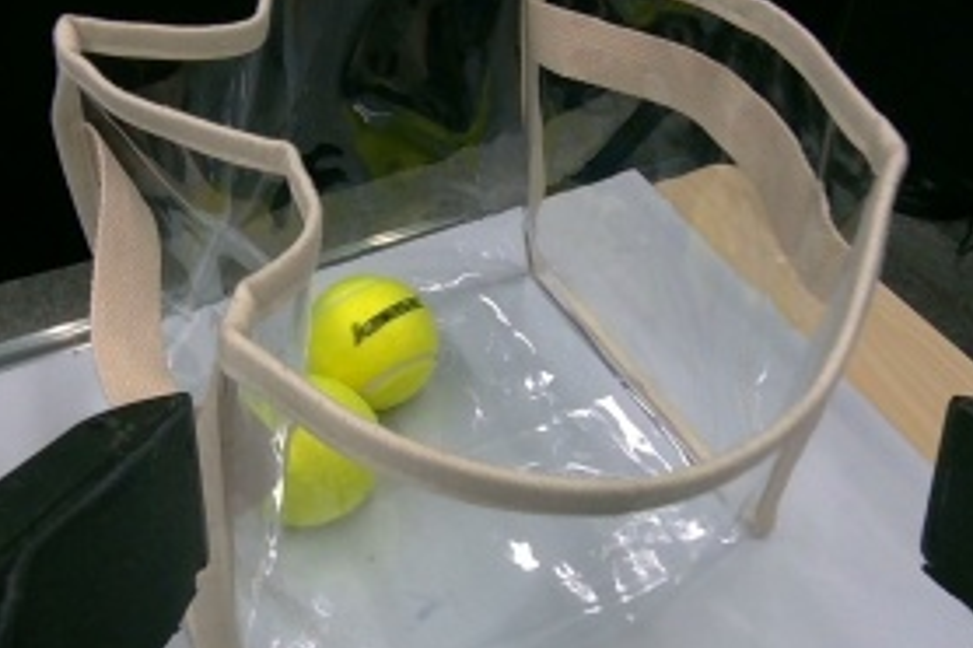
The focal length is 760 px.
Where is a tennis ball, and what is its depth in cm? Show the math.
Location: (372, 331)
Opposite edges: (347, 381), (404, 284)
Apparent span = √((404 − 347)² + (381 − 284)²) = 113 px
Physical span ≈ 5.6 cm
Distance = focal length × physical span / apparent span = 760 × 5.6 / 113 = 37.7 cm
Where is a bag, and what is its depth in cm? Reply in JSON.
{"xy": [558, 138], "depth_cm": 37.2}
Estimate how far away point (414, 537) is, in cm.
35.4
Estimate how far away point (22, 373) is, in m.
0.41
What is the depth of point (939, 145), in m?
1.46
